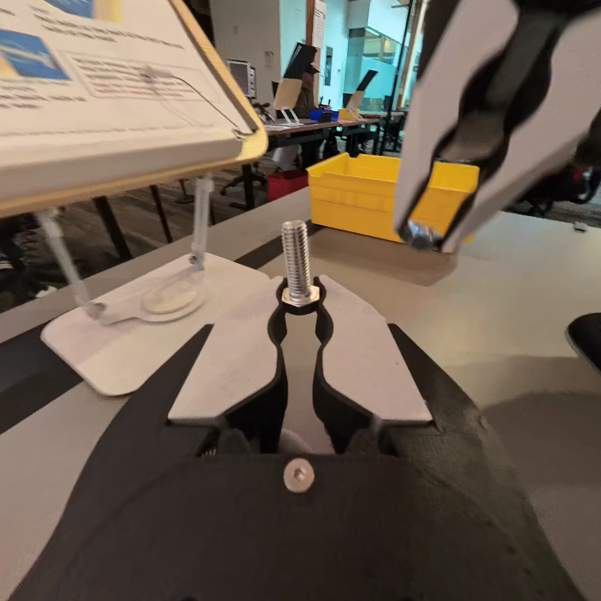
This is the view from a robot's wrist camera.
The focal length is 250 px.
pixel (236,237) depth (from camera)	47 cm
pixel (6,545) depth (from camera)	15 cm
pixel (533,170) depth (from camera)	10 cm
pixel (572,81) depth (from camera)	9 cm
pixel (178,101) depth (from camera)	24 cm
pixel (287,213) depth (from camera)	57 cm
